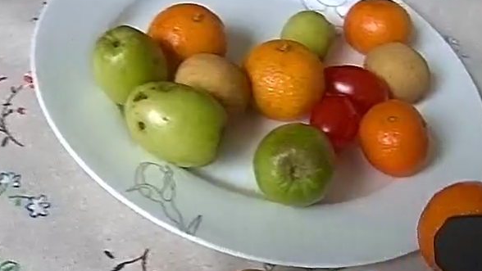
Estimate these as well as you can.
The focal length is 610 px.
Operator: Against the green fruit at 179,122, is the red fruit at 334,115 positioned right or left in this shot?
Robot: Right.
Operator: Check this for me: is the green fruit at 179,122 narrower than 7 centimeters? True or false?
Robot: True.
